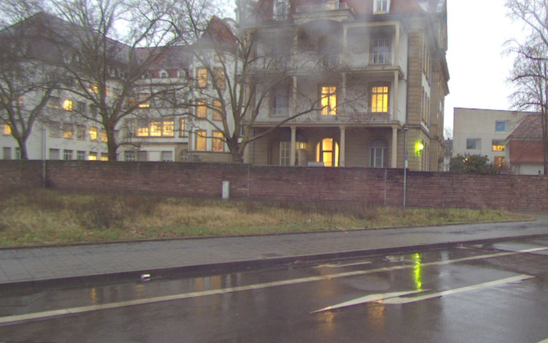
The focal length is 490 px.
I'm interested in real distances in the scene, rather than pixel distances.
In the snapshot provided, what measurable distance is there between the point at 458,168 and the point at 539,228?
13.3 meters

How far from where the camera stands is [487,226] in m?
16.9

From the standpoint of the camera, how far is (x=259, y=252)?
10417mm

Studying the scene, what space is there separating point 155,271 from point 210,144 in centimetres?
6292

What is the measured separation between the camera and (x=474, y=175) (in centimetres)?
2923

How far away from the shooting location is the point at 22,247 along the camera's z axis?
10.2 metres

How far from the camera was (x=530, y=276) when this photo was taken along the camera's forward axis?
320 inches

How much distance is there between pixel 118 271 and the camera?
27.5ft

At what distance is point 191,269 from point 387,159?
35.8m

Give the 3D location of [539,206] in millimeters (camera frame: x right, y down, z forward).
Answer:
(16841, 2088, 29370)

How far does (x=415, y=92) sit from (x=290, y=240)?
32813mm

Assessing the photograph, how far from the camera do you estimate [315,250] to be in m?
10.8

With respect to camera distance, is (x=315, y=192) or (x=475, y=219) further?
(x=315, y=192)

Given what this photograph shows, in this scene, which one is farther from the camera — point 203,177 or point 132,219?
point 203,177

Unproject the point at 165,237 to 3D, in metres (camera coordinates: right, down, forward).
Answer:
(-2.48, 1.48, 11.81)

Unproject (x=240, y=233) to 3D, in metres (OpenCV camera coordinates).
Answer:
(-0.83, 1.54, 12.84)

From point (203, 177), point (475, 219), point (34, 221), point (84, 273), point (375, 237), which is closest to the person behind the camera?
point (84, 273)

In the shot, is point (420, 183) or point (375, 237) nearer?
point (375, 237)

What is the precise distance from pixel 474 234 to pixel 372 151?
2942 centimetres

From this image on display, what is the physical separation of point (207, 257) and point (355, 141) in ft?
116

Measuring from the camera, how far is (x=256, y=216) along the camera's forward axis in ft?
50.4

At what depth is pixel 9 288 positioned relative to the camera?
754 centimetres

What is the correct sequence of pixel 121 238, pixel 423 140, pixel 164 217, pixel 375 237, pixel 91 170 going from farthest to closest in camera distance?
pixel 423 140, pixel 91 170, pixel 164 217, pixel 375 237, pixel 121 238
